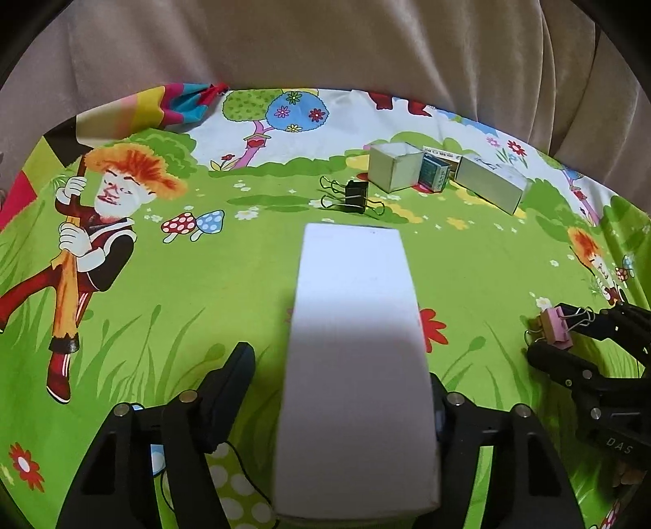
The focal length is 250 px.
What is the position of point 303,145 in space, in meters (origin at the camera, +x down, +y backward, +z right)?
(-0.187, -0.308, -0.024)

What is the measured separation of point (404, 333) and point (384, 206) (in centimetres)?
15.9

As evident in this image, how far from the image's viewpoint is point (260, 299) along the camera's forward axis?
0.146 m

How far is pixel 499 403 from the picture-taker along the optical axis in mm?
101

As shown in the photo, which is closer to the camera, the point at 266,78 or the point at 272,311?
the point at 272,311

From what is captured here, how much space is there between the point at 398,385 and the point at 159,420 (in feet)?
0.270

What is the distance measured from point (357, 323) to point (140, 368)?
126 millimetres

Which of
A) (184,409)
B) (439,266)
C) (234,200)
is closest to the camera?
(184,409)

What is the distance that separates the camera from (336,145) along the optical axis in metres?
0.310

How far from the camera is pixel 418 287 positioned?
0.153 m

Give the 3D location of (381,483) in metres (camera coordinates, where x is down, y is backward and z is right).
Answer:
(0.052, -0.047, 0.016)

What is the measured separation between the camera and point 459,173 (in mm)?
245

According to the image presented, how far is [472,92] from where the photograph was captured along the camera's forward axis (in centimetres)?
27.0

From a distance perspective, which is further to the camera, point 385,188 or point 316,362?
point 385,188

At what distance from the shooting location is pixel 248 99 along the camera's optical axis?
1.072 feet

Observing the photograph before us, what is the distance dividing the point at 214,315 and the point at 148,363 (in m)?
0.052

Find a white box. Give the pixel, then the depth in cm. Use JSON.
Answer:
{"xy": [358, 326], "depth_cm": 8.3}

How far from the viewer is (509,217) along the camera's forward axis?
0.217 m
